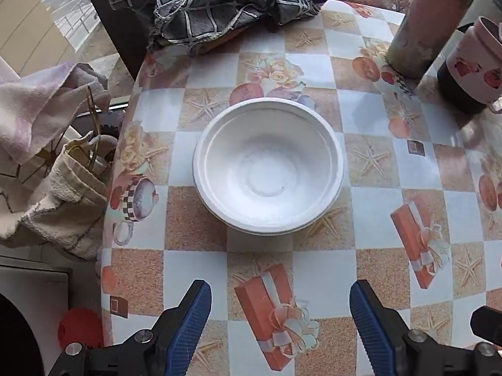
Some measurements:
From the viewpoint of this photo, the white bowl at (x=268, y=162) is 10.0in away.
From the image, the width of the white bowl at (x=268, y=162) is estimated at 5.0in.
